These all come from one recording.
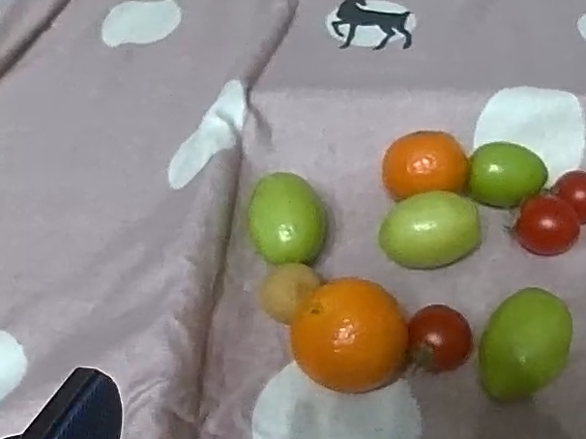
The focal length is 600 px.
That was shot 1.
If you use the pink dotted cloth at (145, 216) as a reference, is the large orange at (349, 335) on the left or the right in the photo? Right
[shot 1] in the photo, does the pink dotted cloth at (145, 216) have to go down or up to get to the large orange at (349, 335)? Down
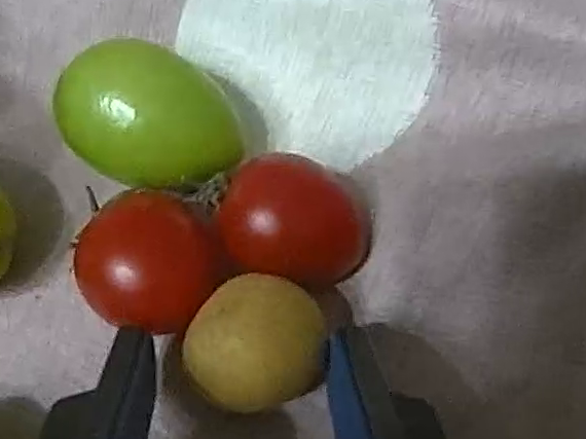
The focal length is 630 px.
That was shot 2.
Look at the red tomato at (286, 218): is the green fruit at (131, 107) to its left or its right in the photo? Left
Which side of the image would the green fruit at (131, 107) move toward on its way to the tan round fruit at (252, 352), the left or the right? Right
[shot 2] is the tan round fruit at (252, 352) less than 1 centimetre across No
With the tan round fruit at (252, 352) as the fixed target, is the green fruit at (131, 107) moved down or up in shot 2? Down
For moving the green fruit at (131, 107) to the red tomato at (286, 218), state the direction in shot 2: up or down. Down
